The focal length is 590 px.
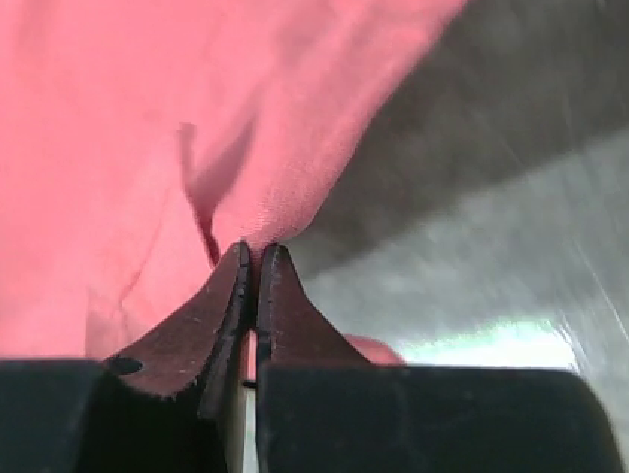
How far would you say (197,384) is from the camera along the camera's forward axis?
0.223 ft

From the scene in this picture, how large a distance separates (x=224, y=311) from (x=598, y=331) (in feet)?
0.86

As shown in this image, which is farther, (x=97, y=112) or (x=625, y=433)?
(x=97, y=112)

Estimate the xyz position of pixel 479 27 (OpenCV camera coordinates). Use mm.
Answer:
(89, -113, 314)

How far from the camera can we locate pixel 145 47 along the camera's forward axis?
0.44 m

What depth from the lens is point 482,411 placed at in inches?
1.32

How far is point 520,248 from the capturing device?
321mm

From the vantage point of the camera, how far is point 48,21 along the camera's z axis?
0.49 meters

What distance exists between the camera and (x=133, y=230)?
0.46 m

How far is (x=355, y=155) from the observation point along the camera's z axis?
14.27 inches

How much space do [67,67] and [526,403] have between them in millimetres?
530

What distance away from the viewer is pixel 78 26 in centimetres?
47.4

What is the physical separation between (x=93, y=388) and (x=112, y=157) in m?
0.47

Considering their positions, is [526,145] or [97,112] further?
[97,112]

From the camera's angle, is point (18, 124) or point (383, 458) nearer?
point (383, 458)

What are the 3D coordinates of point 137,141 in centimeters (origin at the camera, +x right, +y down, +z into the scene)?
(-14.1, -7.6, 45.6)

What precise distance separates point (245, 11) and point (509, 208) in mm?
212

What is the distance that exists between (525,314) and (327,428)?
31.5 cm

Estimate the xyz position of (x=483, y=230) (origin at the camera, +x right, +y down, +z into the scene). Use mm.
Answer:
(93, -4, 329)

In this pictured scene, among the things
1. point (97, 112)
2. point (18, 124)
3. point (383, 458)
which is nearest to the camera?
point (383, 458)

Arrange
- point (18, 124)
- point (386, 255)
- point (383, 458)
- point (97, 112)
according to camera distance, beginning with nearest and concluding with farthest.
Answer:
point (383, 458), point (386, 255), point (97, 112), point (18, 124)

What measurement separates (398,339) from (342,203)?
90mm

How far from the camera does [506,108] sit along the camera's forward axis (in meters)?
0.31
